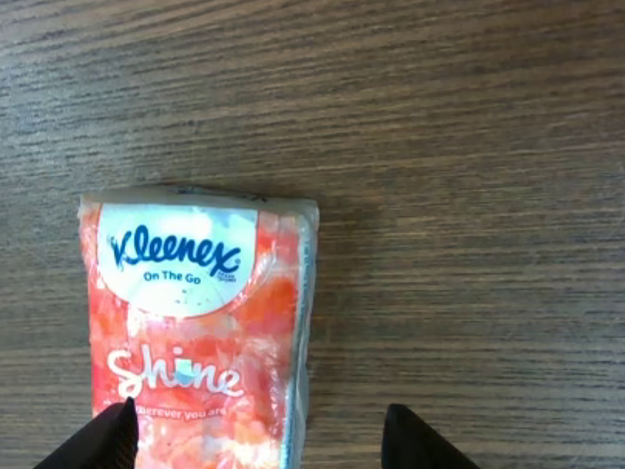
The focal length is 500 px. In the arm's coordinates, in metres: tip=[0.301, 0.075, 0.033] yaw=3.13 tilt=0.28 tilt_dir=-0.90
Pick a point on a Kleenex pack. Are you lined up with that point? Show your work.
Kleenex pack: pixel (195, 338)
Spot straight below the gripper: (273, 380)
Offset right in the image ≈ -0.018 m
Offset up in the image ≈ 0.009 m
Image right, in the arm's axes = (cos(yaw), sin(yaw)) = (cos(3.13), sin(3.13)) = (-1.000, 0.012)
Image up, in the arm's axes = (-sin(yaw), cos(yaw)) = (-0.012, -1.000)
Move = offset right × image right + offset up × image up = -0.018 × (-1.000, 0.012) + 0.009 × (-0.012, -1.000) = (0.018, -0.009) m
Goal = tip + move = (0.301, 0.075) + (0.018, -0.009) = (0.319, 0.066) m
Distance to move = √(0.018² + (-0.009)²) = 0.02012 m
Lined up (within 0.02 m)? 0.02012 ≥ 0.02, so no
